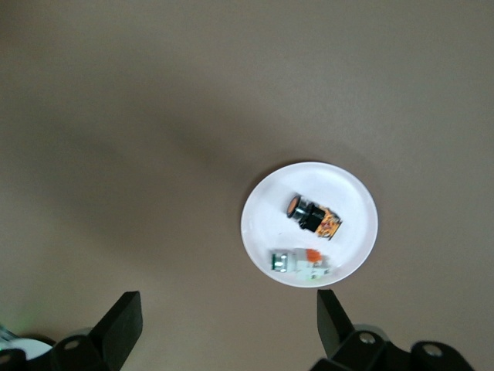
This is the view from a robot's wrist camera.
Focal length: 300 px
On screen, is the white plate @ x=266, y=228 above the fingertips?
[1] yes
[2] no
[1]
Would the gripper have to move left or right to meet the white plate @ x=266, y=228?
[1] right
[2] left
[1]
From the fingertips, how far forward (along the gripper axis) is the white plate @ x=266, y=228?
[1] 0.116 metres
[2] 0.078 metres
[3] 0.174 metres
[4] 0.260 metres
[4]
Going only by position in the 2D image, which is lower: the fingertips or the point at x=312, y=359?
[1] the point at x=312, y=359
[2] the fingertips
[1]
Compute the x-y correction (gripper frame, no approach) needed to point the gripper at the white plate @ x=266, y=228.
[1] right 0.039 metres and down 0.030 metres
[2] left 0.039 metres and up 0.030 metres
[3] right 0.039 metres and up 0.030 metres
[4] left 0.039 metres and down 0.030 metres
[1]
